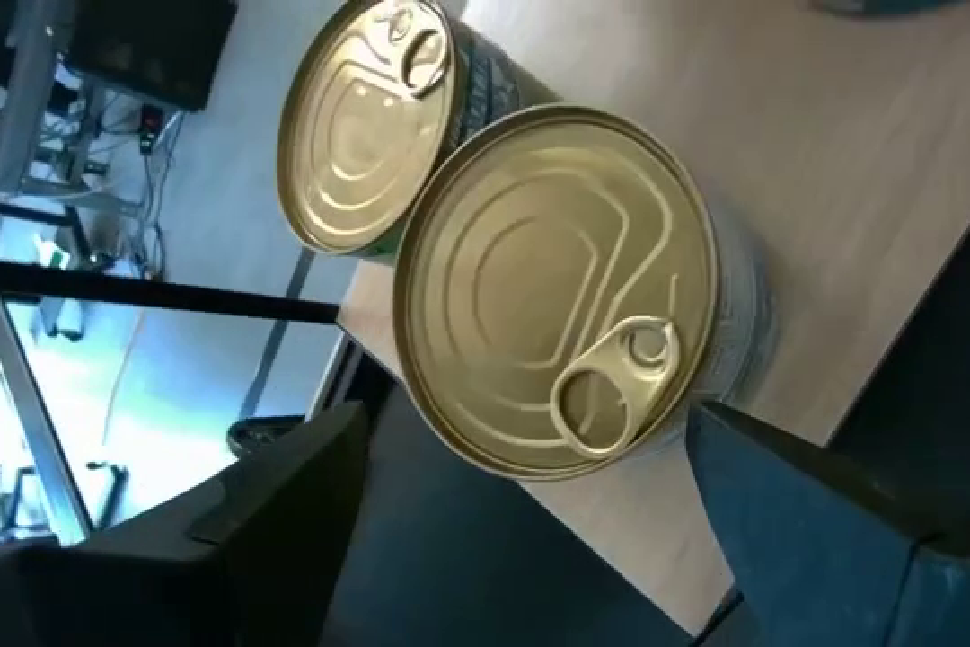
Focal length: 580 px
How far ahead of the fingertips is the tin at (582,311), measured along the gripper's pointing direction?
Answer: 3.1 centimeters.
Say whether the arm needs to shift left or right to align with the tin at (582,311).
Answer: Right.
